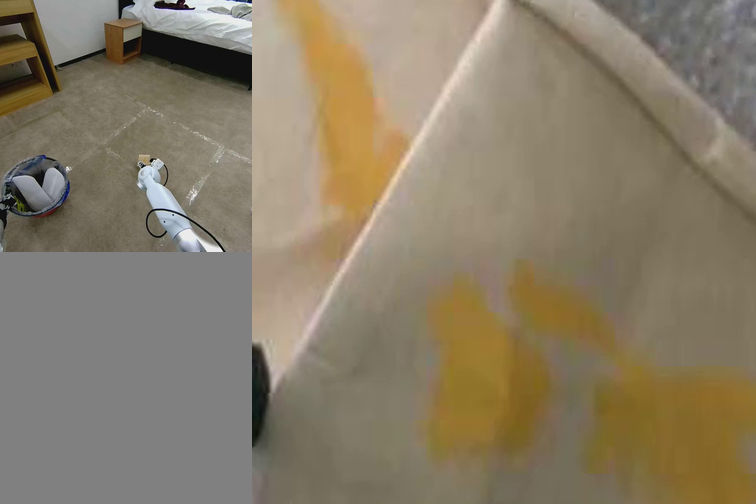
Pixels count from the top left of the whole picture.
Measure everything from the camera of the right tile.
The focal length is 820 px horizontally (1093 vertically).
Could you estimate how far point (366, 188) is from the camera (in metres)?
0.14

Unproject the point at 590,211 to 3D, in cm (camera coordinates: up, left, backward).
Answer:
(0.4, -1.3, -11.8)

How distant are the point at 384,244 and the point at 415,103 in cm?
2.3

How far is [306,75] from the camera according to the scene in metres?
0.14

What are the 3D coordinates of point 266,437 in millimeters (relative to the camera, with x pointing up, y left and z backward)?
(-22, 37, -127)

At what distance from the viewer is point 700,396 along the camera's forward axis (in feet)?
0.41

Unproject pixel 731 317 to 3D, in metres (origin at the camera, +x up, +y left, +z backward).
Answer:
(-0.008, -0.035, -0.123)

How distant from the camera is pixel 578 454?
127 millimetres

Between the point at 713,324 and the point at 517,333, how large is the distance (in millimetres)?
30

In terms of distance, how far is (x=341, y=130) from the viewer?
0.14 metres

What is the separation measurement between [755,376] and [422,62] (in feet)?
0.21

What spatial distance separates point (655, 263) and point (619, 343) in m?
0.01

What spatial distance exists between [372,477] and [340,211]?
1.31 inches

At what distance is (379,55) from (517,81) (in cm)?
3.3

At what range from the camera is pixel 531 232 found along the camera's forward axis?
4.67 inches

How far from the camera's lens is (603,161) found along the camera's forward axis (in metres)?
0.12

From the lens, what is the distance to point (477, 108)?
11.4 cm

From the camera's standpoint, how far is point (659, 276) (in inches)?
4.77
